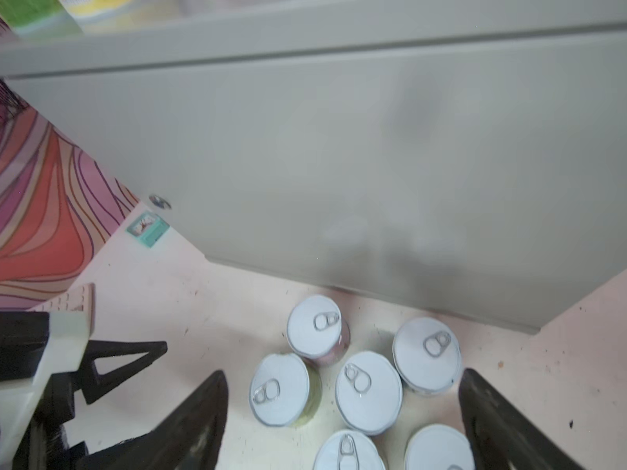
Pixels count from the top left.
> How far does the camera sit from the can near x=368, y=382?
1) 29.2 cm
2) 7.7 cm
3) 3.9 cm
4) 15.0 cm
1
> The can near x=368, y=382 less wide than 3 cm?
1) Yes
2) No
2
